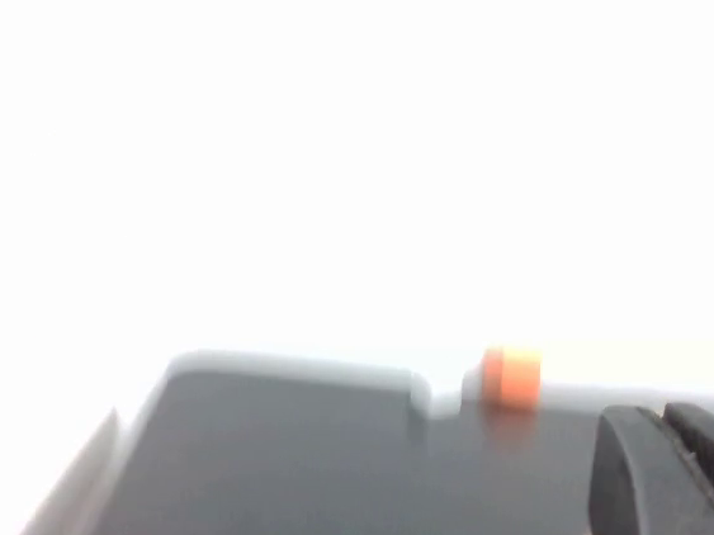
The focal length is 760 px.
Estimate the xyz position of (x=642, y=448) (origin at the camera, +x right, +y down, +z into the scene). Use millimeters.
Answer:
(35, 22, 95)

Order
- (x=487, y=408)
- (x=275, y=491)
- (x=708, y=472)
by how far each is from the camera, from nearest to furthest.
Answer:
(x=708, y=472), (x=275, y=491), (x=487, y=408)

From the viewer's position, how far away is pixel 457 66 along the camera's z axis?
62.5 cm

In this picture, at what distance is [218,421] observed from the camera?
53.4 cm

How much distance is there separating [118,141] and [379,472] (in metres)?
0.339

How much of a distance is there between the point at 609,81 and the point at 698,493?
602 mm

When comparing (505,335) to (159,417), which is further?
(505,335)

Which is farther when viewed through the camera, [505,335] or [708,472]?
[505,335]

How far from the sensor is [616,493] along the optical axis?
100 millimetres

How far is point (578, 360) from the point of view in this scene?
690 millimetres

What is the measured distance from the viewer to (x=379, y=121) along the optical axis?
632 mm

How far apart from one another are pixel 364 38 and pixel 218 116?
13.3 centimetres

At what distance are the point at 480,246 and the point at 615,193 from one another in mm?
123

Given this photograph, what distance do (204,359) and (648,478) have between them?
57.4 centimetres

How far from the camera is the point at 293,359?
2.158ft

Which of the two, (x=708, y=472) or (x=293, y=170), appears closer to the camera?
(x=708, y=472)

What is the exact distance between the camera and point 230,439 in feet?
1.682

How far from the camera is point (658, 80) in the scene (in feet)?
2.087

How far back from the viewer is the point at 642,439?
0.097 metres

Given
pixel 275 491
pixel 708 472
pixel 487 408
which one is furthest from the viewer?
pixel 487 408

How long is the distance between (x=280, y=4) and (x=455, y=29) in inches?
5.55

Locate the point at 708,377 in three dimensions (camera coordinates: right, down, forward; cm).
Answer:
(31.8, 10.0, 70.0)

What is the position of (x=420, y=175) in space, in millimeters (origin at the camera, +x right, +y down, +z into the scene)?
(53, -78, 645)
